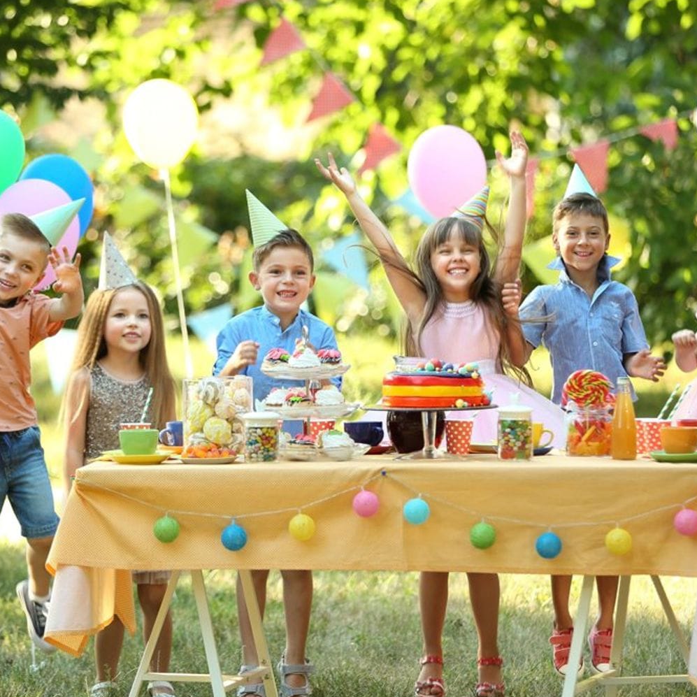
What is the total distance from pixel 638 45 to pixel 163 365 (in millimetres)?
15975

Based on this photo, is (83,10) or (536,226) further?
(536,226)

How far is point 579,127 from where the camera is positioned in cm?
1866

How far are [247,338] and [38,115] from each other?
6.25 meters

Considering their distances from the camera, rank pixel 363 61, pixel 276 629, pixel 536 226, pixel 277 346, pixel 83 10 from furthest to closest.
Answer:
1. pixel 536 226
2. pixel 363 61
3. pixel 83 10
4. pixel 276 629
5. pixel 277 346

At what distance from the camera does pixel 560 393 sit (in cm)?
747

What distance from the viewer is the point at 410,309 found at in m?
6.71

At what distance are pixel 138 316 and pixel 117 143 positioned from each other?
38.0ft

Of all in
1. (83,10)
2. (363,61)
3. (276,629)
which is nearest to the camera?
(276,629)

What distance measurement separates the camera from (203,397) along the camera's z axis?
5.32m

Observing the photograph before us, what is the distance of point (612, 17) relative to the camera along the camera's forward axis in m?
16.8

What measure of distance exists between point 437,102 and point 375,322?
276 inches

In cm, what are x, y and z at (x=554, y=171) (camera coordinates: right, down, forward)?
(169, -146, 1771)

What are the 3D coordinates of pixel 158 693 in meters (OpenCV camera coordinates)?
(-0.57, 1.04, 6.51)

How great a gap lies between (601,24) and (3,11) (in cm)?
645

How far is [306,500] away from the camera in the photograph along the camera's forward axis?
504 cm

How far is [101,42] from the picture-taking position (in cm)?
1760

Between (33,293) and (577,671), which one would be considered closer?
(577,671)

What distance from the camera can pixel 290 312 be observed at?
21.8 feet

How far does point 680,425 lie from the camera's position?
529cm

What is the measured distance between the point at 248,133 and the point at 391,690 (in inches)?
1161

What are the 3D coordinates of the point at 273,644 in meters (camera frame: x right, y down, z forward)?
(-0.27, 1.06, 7.71)

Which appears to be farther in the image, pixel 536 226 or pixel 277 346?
pixel 536 226
